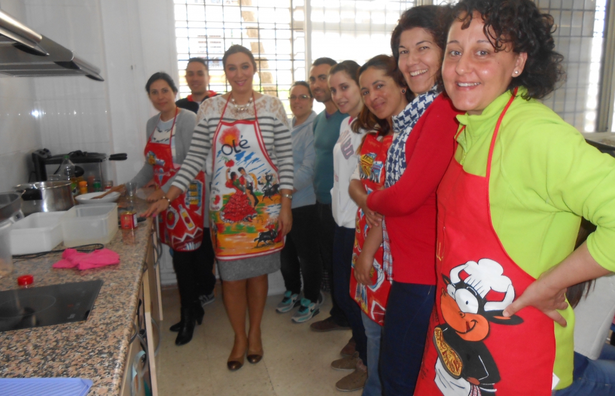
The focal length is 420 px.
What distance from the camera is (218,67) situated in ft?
10.5

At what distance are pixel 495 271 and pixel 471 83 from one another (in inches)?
14.2

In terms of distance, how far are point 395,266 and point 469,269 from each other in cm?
39

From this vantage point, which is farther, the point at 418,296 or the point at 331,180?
the point at 331,180

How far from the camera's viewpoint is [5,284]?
3.96 feet

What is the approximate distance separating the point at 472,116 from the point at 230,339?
2.08 m

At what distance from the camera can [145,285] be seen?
1.66 metres

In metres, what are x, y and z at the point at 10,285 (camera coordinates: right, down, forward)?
(-0.85, 0.25, 1.20)

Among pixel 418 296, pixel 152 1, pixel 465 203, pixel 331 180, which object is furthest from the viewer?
pixel 152 1

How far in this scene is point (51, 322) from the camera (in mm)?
982

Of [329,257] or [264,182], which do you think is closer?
[264,182]

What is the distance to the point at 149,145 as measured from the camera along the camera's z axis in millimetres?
2475

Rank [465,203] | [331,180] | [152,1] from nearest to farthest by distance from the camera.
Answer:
[465,203] → [331,180] → [152,1]

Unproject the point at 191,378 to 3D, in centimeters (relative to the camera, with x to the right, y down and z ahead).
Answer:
(-58, 91, 211)

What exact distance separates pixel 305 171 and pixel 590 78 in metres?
2.47

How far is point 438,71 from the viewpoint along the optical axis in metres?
1.19

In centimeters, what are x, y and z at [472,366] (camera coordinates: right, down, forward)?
(33, 34, 85)

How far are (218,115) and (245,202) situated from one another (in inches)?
16.8

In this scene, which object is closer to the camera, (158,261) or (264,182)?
(264,182)

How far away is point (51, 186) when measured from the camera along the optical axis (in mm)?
1884

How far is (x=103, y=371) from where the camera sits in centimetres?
79

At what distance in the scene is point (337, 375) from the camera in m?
2.15

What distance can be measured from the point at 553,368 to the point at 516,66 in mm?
584
